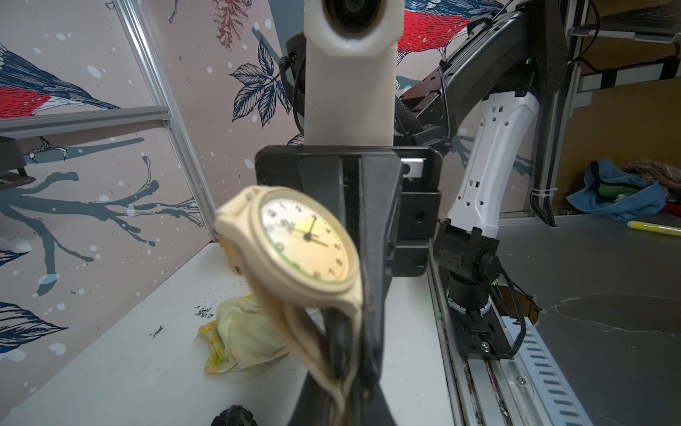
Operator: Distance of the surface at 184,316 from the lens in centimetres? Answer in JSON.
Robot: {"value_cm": 53.8}
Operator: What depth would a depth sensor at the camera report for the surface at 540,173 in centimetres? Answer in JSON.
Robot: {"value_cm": 59.7}
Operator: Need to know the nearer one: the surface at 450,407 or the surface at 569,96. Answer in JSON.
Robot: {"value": "surface at 450,407"}
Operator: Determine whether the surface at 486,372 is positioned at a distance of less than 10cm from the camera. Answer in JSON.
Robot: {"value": false}
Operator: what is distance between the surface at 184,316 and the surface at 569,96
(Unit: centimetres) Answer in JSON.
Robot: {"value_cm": 96.2}
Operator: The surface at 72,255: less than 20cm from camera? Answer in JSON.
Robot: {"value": false}
